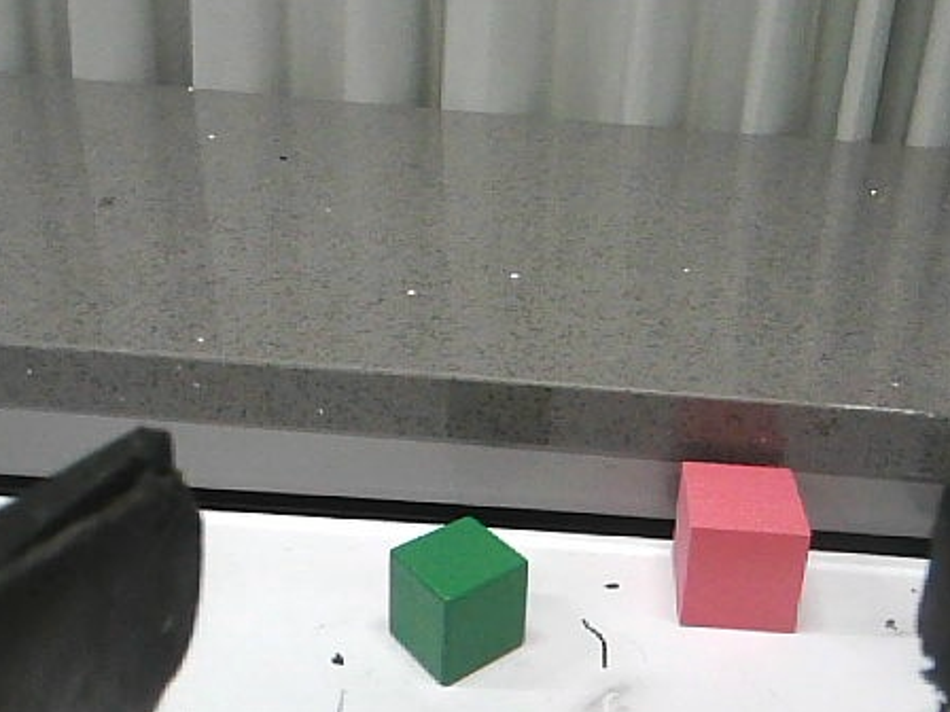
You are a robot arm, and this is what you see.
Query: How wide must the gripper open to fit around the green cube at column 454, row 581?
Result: around 0.075 m
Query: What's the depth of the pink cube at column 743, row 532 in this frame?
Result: around 0.506 m
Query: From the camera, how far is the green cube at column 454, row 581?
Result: around 0.473 m
